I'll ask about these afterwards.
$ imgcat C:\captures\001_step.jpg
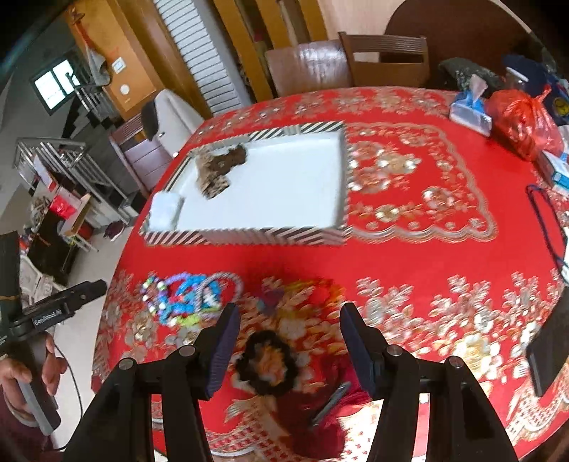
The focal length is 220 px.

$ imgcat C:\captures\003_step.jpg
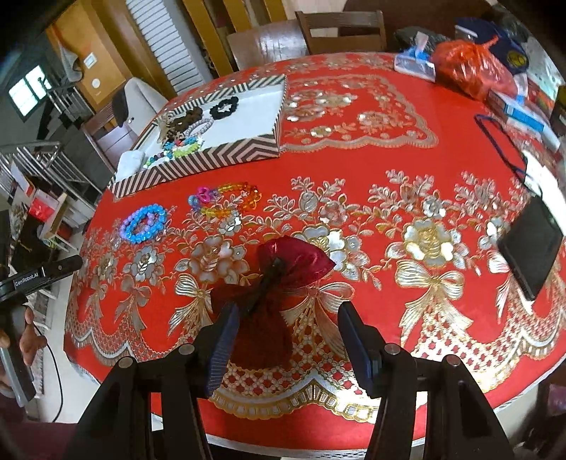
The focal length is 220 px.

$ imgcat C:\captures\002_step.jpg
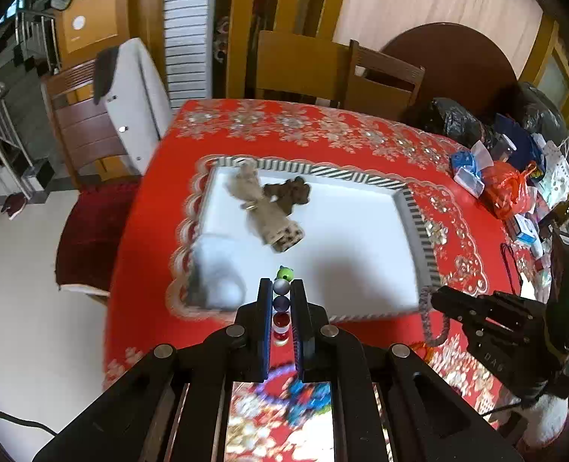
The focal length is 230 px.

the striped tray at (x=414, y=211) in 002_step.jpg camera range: 348 millimetres
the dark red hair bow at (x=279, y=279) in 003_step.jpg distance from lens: 165 millimetres
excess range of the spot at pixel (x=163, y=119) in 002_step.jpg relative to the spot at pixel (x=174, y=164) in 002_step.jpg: 292 millimetres
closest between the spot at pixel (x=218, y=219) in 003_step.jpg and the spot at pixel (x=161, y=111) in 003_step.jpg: The spot at pixel (x=218, y=219) in 003_step.jpg
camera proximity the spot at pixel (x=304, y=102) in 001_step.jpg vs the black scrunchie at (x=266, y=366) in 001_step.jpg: The black scrunchie at (x=266, y=366) in 001_step.jpg
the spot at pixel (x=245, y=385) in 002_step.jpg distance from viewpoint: 206 millimetres
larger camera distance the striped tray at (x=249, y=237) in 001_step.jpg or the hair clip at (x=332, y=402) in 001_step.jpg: The striped tray
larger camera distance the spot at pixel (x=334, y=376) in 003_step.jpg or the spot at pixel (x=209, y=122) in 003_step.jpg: The spot at pixel (x=209, y=122) in 003_step.jpg
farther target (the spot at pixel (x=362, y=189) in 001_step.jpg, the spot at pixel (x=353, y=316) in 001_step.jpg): The spot at pixel (x=362, y=189) in 001_step.jpg
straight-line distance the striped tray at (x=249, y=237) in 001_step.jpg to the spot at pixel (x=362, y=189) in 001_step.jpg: 162 millimetres
